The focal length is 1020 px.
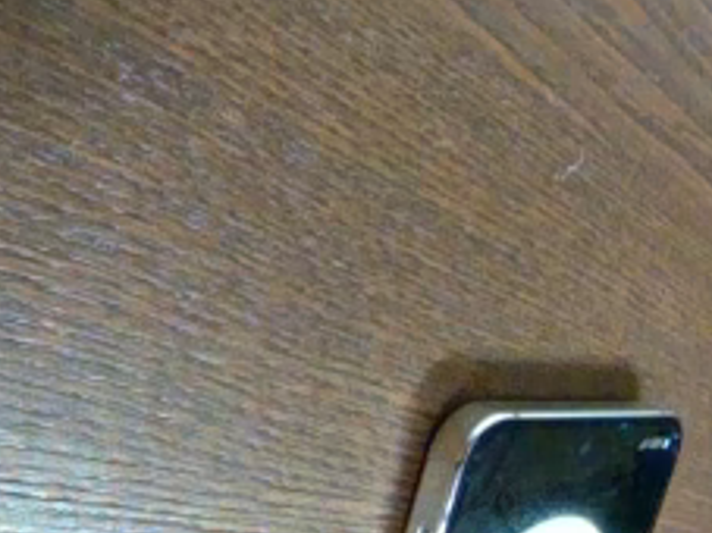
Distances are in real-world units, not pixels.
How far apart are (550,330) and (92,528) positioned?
0.097 meters

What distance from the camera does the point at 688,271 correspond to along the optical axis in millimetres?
225

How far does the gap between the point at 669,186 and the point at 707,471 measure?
80mm

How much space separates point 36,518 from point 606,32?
0.405 feet

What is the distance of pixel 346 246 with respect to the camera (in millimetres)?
149

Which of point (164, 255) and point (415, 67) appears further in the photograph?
point (415, 67)

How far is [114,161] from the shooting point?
11.7 centimetres

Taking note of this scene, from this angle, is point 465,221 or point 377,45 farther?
point 465,221

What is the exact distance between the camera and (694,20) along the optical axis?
7.98 inches

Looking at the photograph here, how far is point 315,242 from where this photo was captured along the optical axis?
0.145 meters

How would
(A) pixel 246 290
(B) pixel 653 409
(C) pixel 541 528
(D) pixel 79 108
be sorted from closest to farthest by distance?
(D) pixel 79 108 < (A) pixel 246 290 < (C) pixel 541 528 < (B) pixel 653 409

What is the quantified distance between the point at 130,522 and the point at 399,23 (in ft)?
0.254

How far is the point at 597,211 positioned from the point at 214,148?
0.295 feet

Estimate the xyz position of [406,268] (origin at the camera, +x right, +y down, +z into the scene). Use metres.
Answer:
(0.007, 0.000, 0.160)

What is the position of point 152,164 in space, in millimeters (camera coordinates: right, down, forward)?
(-25, -12, 121)

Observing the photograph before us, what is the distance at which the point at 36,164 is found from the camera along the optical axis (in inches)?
4.29

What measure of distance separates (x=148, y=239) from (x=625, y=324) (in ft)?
0.386

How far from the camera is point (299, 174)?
13.9cm

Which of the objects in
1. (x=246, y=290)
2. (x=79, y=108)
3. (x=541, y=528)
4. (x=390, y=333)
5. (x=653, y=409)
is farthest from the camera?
(x=653, y=409)

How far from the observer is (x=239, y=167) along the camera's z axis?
131 mm

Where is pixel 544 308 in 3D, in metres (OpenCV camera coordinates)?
(0.031, 0.008, 0.190)

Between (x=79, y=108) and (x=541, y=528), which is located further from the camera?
(x=541, y=528)

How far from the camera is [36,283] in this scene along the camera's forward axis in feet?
0.369
